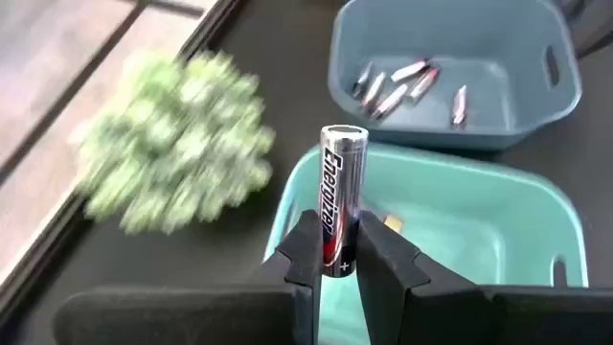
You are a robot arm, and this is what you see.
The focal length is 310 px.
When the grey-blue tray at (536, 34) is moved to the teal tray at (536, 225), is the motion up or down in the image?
down

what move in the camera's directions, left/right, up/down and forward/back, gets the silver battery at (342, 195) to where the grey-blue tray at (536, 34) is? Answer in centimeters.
right: 21.9 cm; up: 14.8 cm; forward: 21.5 cm

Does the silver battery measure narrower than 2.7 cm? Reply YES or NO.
YES

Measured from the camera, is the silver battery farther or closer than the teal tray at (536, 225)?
closer

